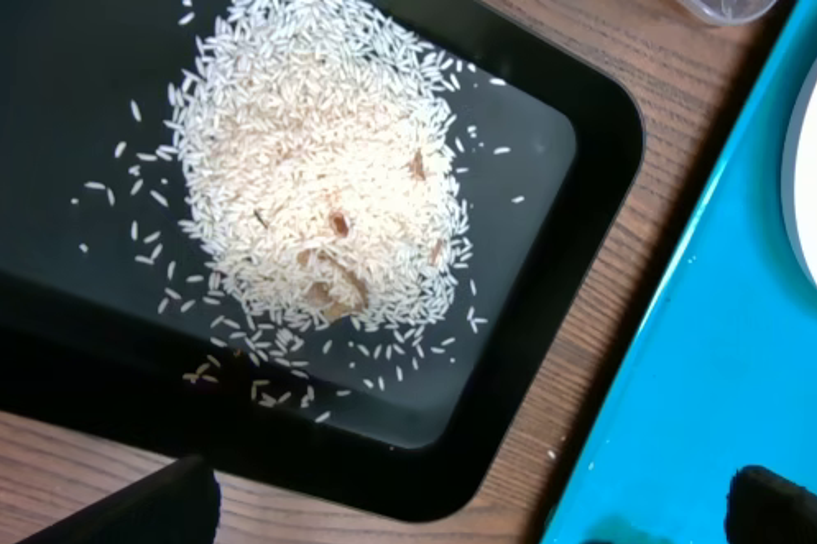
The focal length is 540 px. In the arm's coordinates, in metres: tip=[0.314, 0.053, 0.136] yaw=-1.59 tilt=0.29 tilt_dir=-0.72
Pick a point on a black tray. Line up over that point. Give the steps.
Black tray: at (73, 359)
Where the gripper would land: (412, 298)
Error right in the picture ≈ -0.134 m
Error up in the picture ≈ -0.020 m
Picture right, in the arm's axes = (cos(yaw), sin(yaw)) = (cos(-1.59), sin(-1.59)) = (-0.019, -1.000)
Picture up, in the arm's axes = (-sin(yaw), cos(yaw)) = (1.000, -0.019)
Move = error right · picture right + error up · picture up = -0.134 · (-0.019, -1.000) + (-0.020) · (1.000, -0.019) = (-0.017, 0.134) m
New position = tip + move = (0.314, 0.053) + (-0.017, 0.134) = (0.297, 0.187) m
Length of the move = √((-0.017)² + 0.134²) = 0.135 m
Lined up before moving (within 0.02 m)? 0.135 ≥ 0.02, so no
